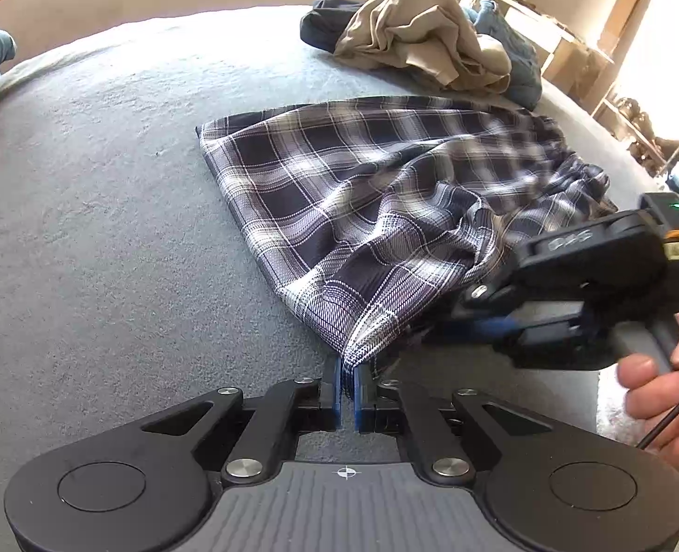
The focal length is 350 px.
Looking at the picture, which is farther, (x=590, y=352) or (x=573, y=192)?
(x=573, y=192)

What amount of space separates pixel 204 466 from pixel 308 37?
0.484 meters

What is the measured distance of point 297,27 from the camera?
0.477 meters

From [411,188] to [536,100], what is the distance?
451mm

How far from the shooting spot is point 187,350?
0.560 ft

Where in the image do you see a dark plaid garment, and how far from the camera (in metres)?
[347, 202], 0.229 metres

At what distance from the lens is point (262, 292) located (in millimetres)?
200

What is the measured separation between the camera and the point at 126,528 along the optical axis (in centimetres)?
3.7

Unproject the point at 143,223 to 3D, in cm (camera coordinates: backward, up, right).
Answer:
(-20.6, 3.6, -13.2)

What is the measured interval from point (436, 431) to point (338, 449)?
0.105 meters

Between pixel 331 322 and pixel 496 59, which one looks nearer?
pixel 331 322

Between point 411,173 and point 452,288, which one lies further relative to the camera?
point 411,173

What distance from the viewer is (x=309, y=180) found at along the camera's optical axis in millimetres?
243

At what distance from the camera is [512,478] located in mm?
51

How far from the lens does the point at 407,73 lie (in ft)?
1.415

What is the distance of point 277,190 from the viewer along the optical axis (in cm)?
23.5

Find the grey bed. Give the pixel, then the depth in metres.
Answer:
(91, 234), 0.192 metres

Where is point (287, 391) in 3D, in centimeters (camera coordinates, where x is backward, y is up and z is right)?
(-9.4, -3.3, -1.5)

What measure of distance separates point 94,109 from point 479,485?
16.26 inches
